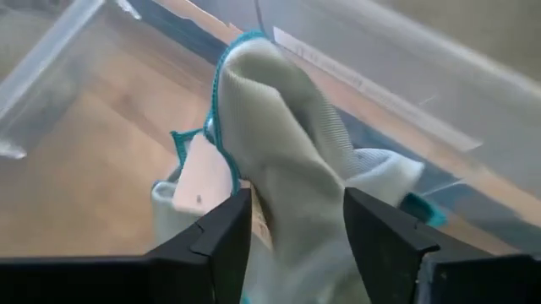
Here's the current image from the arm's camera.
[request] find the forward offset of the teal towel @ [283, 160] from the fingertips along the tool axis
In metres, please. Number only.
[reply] 0.018
